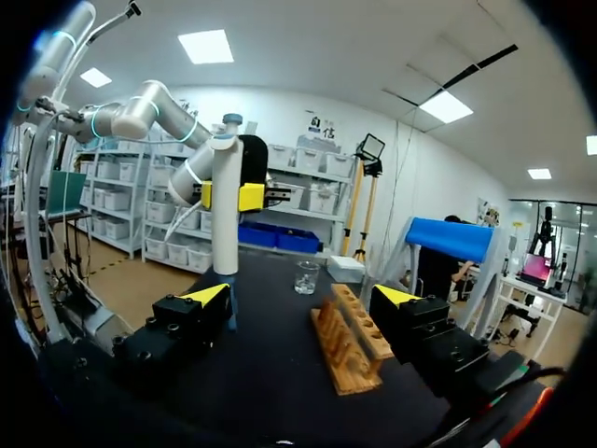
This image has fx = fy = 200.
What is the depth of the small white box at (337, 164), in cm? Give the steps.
True size ≈ 27.4 cm
Opposite edges: (326, 163), (351, 167)
Size in pixels = sqrt((351 - 326)^2 + (167 - 163)^2) = 25 px
Distance from the camera = focal length * true size / size in pixels = 200 * 27.4 / 25 = 219.2 cm
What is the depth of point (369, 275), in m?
0.276
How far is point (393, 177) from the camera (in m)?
2.641
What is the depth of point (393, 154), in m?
2.626
